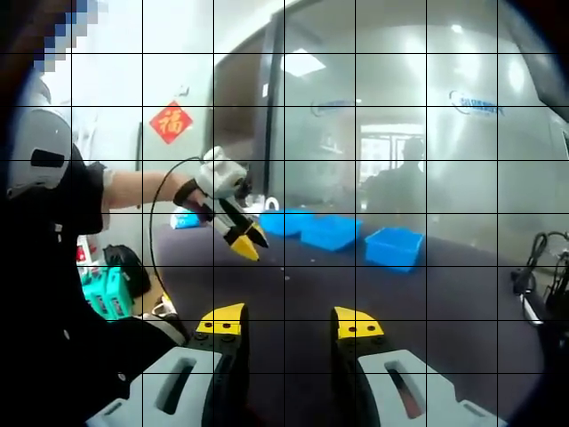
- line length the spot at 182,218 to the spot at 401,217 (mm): 808
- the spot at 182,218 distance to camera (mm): 586
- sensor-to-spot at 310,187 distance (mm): 907
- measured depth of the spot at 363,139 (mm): 683
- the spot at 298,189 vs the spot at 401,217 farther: spot at 298,189
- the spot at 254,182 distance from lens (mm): 1093
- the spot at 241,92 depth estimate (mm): 1237
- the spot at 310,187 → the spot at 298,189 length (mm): 80
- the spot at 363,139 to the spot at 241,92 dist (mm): 1154
